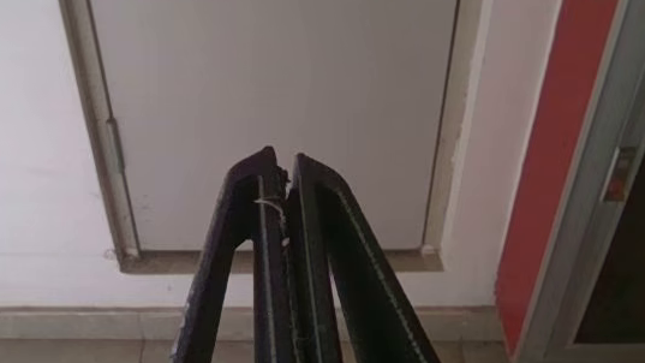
Prompt: How far does the camera sit from pixel (126, 283)?
Response: Looks like 1.40 meters.

Prompt: So how far away from us is pixel (130, 180) in this picture?
Response: Depth: 1.28 meters.

Prompt: how far away is pixel (97, 197) from the camera in this shot
Response: Pixel (97, 197) sits about 1.26 meters away.

Prompt: In this picture, how far from the camera is pixel (242, 61)?
Response: It's 1.15 meters away.

Prompt: how far apart pixel (485, 166) and pixel (562, 347)
Response: About 0.30 meters.

Prompt: What's the depth to pixel (485, 166)?
Response: I'd estimate 1.25 meters.

Prompt: Could you work out the distance between pixel (130, 180) and pixel (97, 197)?
Response: I get 0.06 meters.

